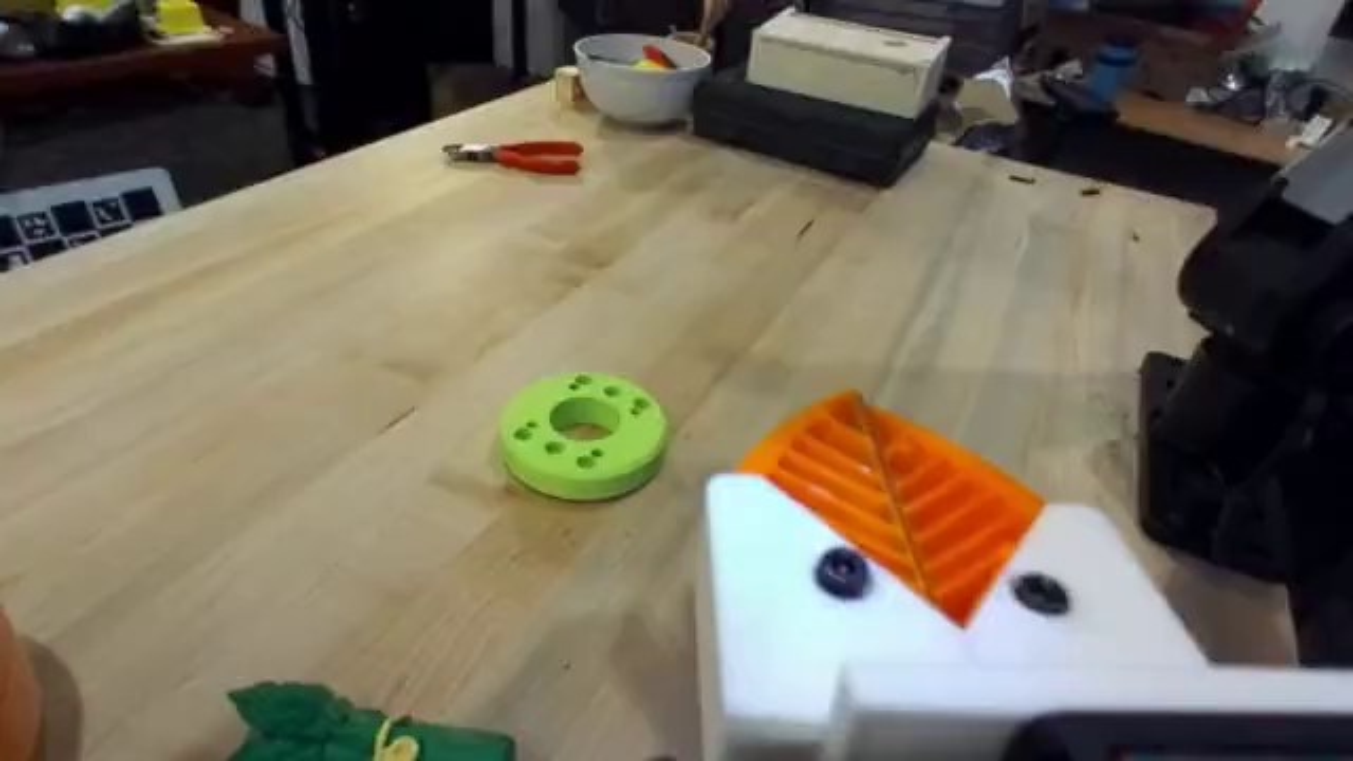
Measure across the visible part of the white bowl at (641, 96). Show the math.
Physical span: about 12.8 cm
Edges: (582, 79), (700, 79)
Span in the image = 700 - 582 = 118 px
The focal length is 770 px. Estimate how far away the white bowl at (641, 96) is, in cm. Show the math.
Distance from the camera = focal length * physical span / span in the image = 770 * 12.8 / 118 = 83.5 cm
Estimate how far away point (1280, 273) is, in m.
0.360
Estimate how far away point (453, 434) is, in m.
0.425
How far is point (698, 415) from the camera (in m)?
0.457
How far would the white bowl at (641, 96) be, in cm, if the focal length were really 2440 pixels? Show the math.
Distance from the camera = focal length * physical span / span in the image = 2440 * 12.8 / 118 = 264.7 cm
